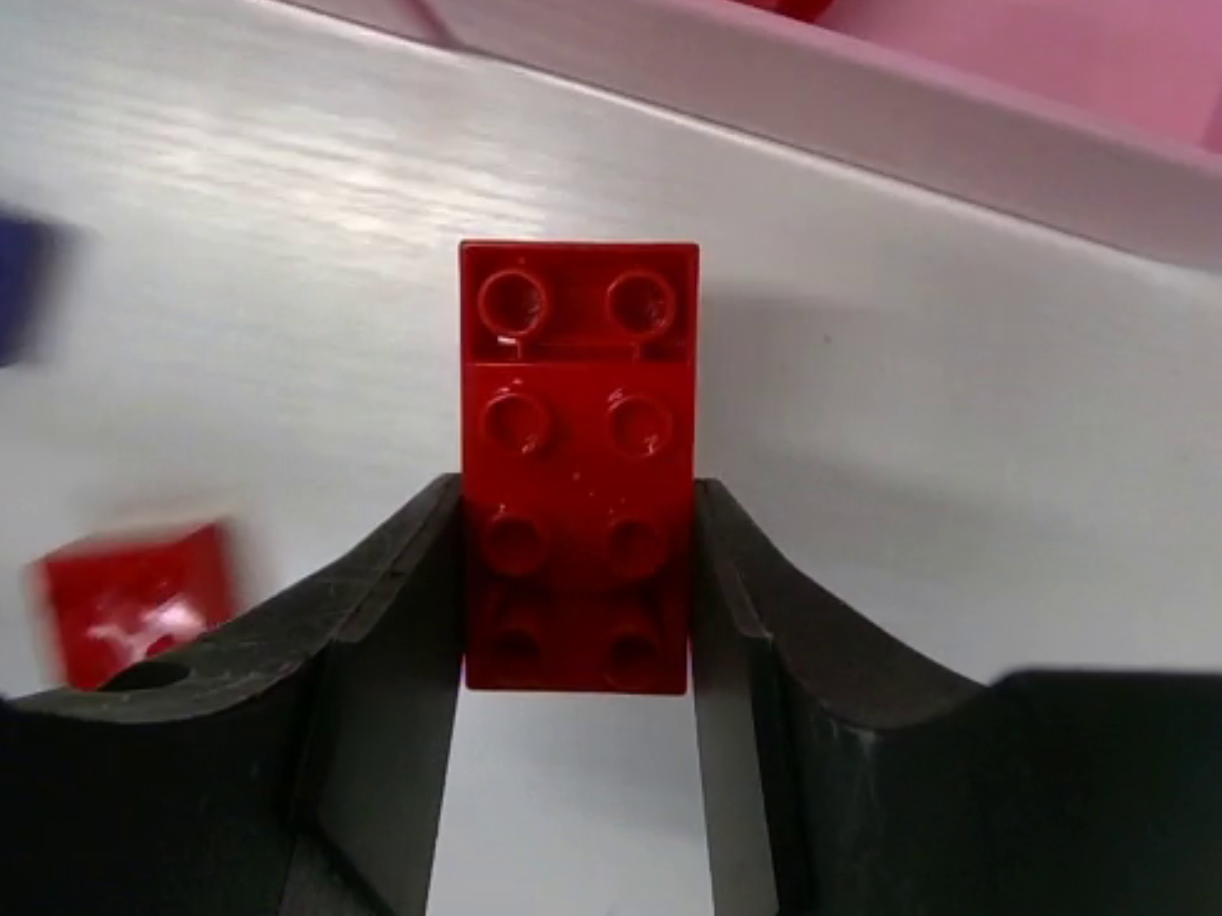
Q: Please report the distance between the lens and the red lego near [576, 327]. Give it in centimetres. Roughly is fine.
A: 13 cm.
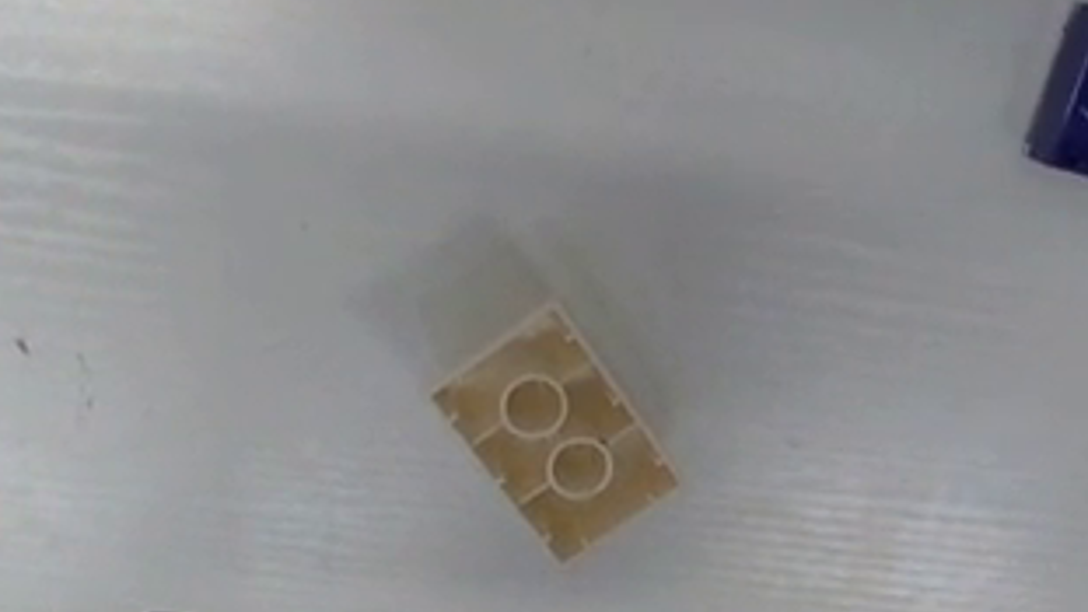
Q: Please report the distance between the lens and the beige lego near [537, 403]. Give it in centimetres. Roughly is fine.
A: 26 cm.
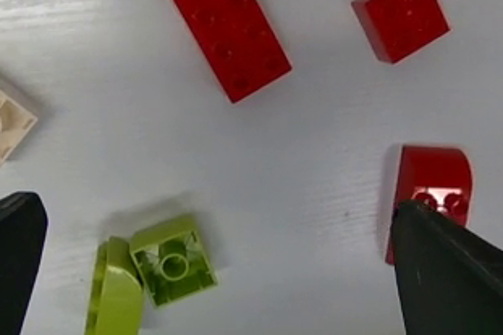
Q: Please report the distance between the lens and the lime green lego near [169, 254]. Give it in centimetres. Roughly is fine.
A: 29 cm.
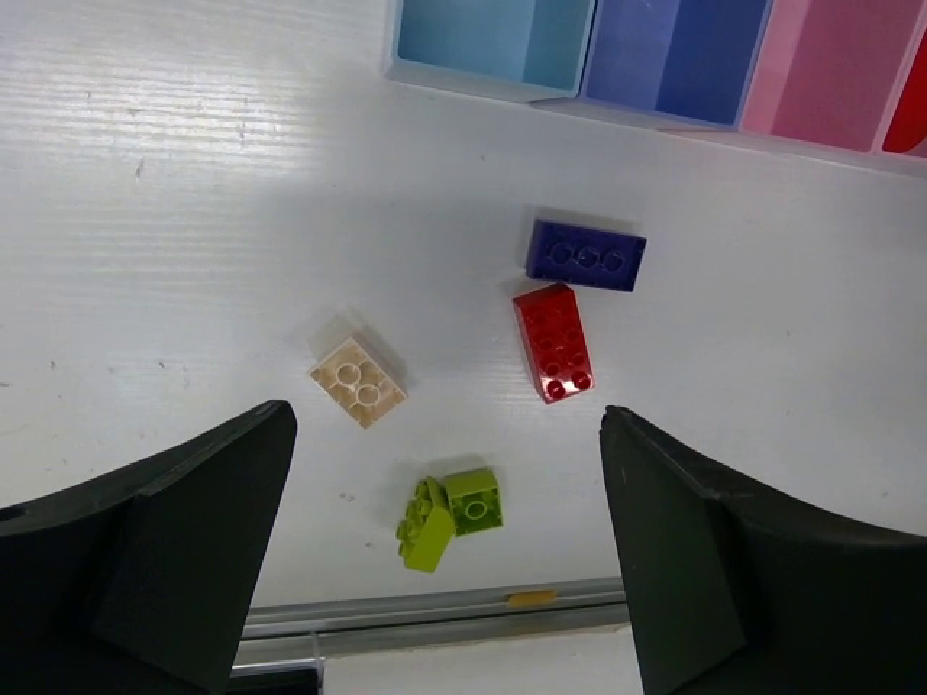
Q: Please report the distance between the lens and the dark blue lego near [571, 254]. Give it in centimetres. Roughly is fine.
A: 31 cm.
